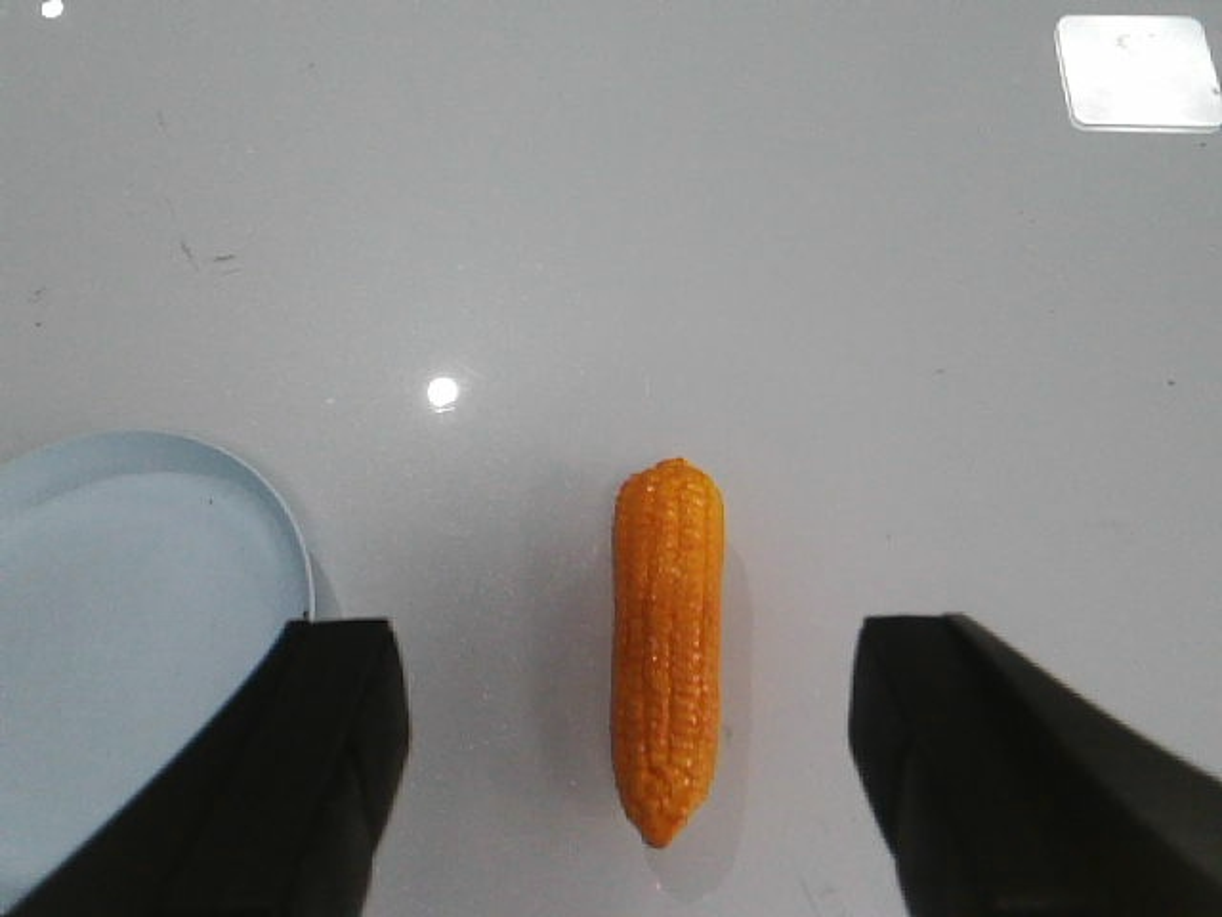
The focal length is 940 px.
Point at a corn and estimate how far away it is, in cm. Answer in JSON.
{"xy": [667, 644], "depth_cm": 33.2}
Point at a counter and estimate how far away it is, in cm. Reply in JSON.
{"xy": [764, 249], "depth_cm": 45.8}
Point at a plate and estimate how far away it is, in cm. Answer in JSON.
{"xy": [115, 612], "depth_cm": 39.2}
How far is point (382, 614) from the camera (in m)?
0.386
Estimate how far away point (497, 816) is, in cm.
35.1
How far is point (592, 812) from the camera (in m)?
0.350
